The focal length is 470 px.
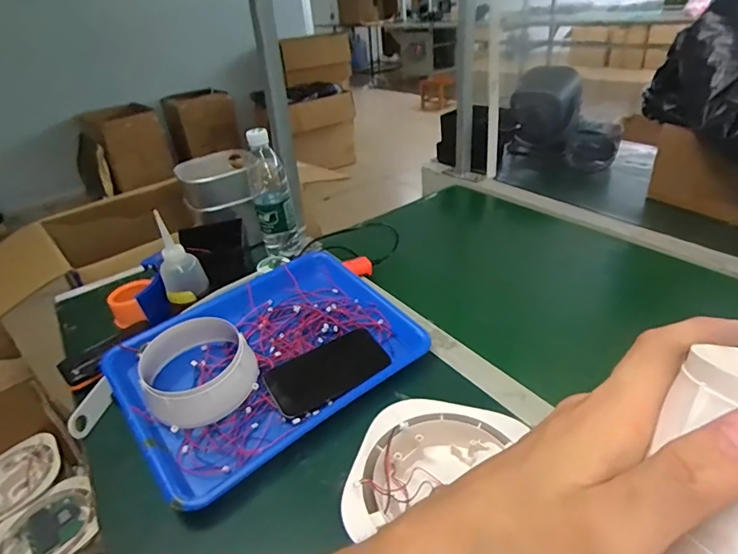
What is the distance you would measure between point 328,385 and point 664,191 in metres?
0.71

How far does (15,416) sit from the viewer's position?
729 mm

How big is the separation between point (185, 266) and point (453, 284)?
643 millimetres

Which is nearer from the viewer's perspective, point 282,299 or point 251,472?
point 251,472

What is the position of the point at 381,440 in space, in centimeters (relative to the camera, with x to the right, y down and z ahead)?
(1.0, 13.2, 37.7)

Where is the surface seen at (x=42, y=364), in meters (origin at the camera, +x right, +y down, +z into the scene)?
(-0.931, 0.249, 1.321)

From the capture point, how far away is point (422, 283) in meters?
1.09

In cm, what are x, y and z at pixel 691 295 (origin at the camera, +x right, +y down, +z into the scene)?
(66.9, 4.0, 97.6)

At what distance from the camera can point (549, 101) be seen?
3.518 ft

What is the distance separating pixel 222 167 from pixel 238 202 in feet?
0.38

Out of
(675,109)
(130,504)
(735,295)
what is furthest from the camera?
(735,295)

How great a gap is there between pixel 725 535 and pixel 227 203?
80.7 cm

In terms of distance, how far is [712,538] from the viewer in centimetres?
13.6

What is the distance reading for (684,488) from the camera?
0.429 ft

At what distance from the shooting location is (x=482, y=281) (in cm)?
111.4

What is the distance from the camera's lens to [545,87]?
3.489 feet

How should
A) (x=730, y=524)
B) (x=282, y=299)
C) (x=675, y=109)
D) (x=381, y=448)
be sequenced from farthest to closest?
(x=675, y=109)
(x=282, y=299)
(x=381, y=448)
(x=730, y=524)

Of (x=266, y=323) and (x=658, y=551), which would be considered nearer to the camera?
(x=658, y=551)

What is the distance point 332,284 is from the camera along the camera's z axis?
2.254 feet

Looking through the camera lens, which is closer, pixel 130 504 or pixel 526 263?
pixel 130 504

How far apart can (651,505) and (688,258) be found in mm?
709

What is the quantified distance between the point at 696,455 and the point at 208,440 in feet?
1.54

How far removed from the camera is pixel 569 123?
1.07m
